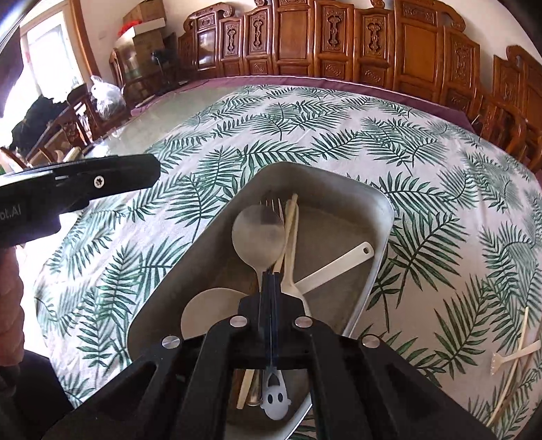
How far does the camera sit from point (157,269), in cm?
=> 20.1 cm.
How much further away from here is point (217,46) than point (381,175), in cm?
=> 88.8 cm.
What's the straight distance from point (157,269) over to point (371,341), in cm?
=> 20.9 cm.
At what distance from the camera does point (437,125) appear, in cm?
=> 34.3 cm.
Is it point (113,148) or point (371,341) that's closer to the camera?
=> Point (371,341).
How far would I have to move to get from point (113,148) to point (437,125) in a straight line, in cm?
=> 83.7 cm.
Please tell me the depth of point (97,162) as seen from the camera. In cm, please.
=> 6.9 cm.
